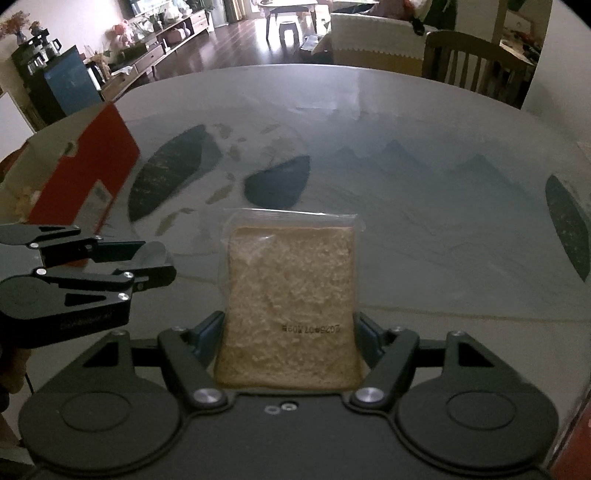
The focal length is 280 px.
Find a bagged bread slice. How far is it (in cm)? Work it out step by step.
Position in the image: (288, 334)
Opposite edges: (227, 308), (354, 308)
Apparent size = 354 − 227 = 127 px
True size ≈ 6.5 cm
Depth = focal length × true size ÷ apparent size = 280 × 6.5 ÷ 127 = 14.3 cm
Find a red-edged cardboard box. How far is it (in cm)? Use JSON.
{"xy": [66, 177], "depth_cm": 23.3}
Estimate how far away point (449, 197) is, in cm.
27.4
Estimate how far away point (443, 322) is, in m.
0.211
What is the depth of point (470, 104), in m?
0.370
